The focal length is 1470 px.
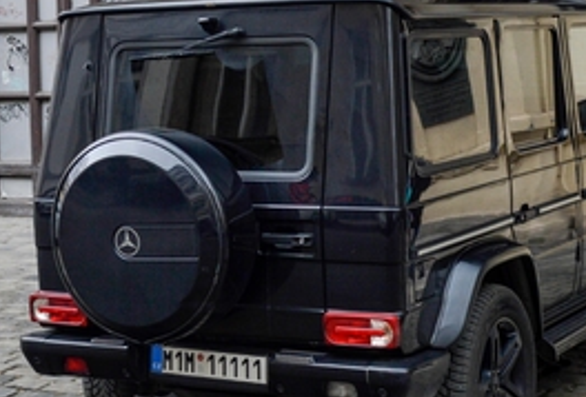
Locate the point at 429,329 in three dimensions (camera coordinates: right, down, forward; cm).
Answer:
(52, 50, 558)

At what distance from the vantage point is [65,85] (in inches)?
240

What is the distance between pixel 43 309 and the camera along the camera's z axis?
6.12 metres

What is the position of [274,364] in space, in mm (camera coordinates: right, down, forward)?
(-71, 624, 5517)

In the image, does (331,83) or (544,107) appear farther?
(544,107)

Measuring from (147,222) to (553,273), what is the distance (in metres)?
2.17

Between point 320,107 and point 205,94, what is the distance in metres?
0.52

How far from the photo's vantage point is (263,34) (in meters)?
5.69

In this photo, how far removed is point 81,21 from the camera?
611 cm

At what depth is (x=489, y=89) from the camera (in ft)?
20.3

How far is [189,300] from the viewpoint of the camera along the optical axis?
17.7 feet

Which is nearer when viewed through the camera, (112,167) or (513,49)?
(112,167)

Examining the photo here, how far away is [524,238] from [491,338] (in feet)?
2.18

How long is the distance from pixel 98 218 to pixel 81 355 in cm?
72

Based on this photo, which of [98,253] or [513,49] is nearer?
[98,253]

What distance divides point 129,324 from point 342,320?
80 cm

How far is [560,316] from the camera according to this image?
22.3ft

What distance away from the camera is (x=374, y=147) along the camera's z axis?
17.8 ft

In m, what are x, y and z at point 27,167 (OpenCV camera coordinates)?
(-2.72, -0.32, 15.07)

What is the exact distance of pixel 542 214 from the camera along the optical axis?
6.58 meters

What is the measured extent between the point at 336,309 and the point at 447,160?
760mm
